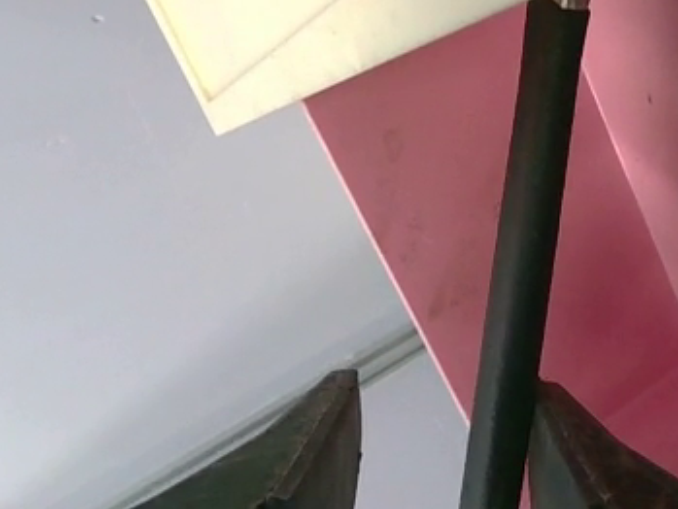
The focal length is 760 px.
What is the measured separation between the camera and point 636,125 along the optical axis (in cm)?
17.9

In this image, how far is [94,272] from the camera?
62.6 cm

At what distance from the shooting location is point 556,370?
7.50 inches

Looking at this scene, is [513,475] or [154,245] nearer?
[513,475]

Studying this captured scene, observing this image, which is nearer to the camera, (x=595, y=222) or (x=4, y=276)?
(x=595, y=222)

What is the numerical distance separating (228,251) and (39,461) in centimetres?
26.8

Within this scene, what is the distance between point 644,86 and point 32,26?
1.366ft

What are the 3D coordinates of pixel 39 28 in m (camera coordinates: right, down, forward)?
(-0.176, -0.134, 0.491)

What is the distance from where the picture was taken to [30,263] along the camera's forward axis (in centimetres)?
59.3

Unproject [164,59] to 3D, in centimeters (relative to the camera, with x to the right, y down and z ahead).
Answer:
(-11.5, -13.0, 54.2)

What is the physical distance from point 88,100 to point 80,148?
3.6 cm

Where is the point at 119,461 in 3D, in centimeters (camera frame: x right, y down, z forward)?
(-21.7, 20.8, 78.8)

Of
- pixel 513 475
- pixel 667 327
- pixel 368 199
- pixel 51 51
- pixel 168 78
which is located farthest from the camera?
pixel 168 78

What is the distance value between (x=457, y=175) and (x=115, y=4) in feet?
1.264

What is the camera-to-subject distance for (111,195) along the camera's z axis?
0.588 meters

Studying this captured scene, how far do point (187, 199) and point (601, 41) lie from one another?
48.3 centimetres

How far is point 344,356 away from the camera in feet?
2.856

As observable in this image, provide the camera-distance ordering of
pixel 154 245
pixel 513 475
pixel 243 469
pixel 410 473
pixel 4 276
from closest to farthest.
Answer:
pixel 243 469, pixel 513 475, pixel 4 276, pixel 154 245, pixel 410 473

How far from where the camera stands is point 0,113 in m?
0.513

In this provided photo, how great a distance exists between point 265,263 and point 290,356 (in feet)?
0.486

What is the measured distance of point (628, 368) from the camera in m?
0.196

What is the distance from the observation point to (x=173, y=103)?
56.6 centimetres

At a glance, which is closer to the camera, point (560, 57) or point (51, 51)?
point (560, 57)
